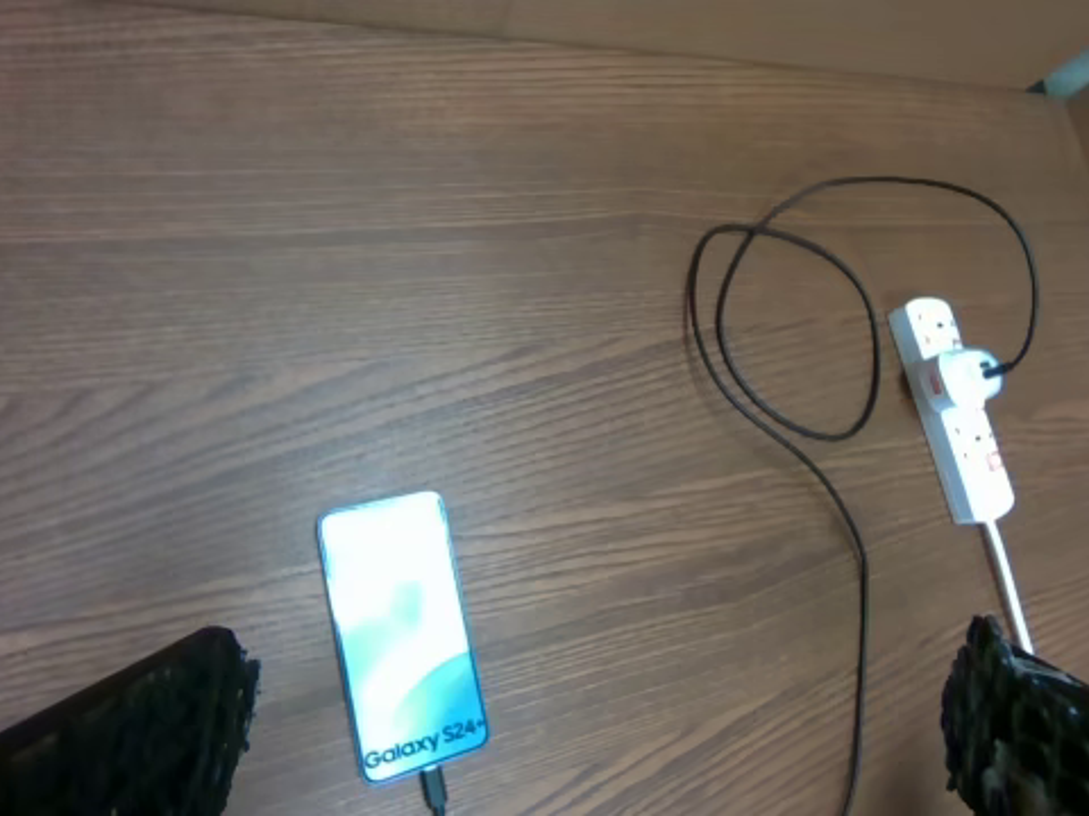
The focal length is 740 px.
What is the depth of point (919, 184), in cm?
76.1
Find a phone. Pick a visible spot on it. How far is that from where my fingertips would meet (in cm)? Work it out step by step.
Where the fingertips would meet: at (602, 670), depth ≈ 9.5 cm
Phone: at (393, 592), depth ≈ 44.4 cm
Forward = object depth − fingertip depth = 44.4 − 9.5 = 34.9 cm
Right of the fingertips ≈ -13.0 cm
Down from the fingertips ≈ 7.7 cm
Total distance = √(forward² + right² + down²) = √(34.9² + (-13.0)² + 7.7²) = 38.0 cm
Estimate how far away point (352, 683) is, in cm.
42.4
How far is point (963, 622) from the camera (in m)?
0.64
